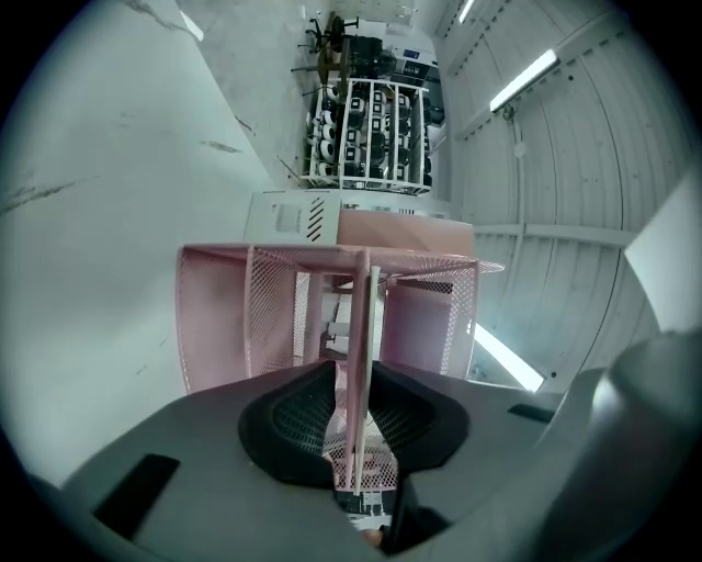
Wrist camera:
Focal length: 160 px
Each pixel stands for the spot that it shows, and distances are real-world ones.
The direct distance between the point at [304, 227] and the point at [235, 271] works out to 10 cm.
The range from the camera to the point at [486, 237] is 205 cm.
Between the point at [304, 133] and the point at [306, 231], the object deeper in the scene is the point at [304, 133].
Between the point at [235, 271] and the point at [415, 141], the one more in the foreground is the point at [235, 271].
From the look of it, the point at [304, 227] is 19 cm from the camera.
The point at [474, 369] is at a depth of 179 cm.
